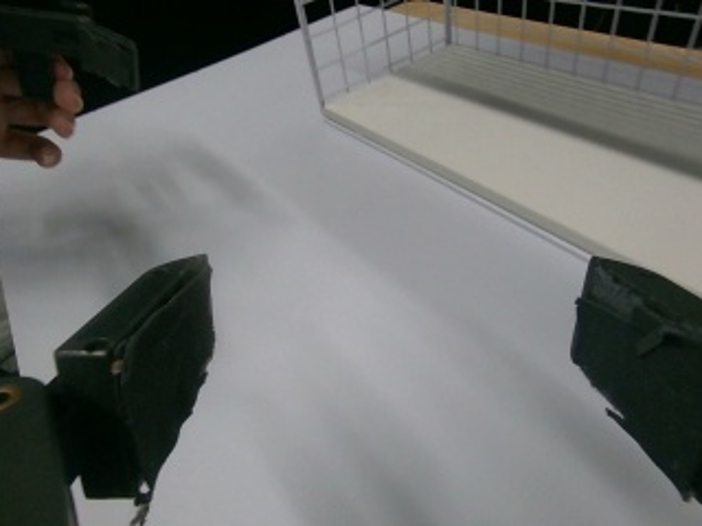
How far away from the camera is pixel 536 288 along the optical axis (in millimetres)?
248

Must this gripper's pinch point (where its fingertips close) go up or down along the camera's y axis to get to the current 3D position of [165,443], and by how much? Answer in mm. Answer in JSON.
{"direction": "down", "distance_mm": 22}

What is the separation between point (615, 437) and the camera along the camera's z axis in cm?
18.7

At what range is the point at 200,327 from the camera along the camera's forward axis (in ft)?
0.28

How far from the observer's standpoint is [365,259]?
0.28m

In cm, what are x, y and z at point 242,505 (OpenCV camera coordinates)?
(-4.3, 9.7, 18.9)

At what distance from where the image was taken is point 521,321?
0.768 ft

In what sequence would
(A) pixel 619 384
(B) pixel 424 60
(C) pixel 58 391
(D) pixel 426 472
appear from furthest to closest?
(B) pixel 424 60
(D) pixel 426 472
(A) pixel 619 384
(C) pixel 58 391

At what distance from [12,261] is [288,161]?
0.21m

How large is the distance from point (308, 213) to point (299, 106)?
0.555 ft

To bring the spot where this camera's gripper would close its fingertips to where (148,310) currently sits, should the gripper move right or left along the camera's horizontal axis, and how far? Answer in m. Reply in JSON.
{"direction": "left", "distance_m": 0.039}

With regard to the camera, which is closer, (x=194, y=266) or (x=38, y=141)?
(x=194, y=266)

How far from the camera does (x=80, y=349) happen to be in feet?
0.20

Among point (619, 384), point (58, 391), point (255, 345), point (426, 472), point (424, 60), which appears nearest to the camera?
point (58, 391)

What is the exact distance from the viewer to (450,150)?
332 mm

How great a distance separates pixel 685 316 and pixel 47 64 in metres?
0.32

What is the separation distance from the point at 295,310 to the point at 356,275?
41mm

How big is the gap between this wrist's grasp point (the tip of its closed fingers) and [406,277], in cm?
15.7

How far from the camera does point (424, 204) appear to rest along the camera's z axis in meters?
0.31

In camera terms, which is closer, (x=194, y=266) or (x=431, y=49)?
(x=194, y=266)

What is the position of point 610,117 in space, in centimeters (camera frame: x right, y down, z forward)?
(17.9, -10.1, 32.9)

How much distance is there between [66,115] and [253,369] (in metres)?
0.20

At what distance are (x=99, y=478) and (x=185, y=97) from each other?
0.51 meters

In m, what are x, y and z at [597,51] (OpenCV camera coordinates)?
(0.226, -0.194, 0.436)

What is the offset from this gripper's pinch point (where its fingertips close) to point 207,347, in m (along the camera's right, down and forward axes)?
(-0.035, 0.010, -0.023)

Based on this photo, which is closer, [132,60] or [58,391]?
[58,391]

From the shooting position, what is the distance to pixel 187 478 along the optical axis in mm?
201
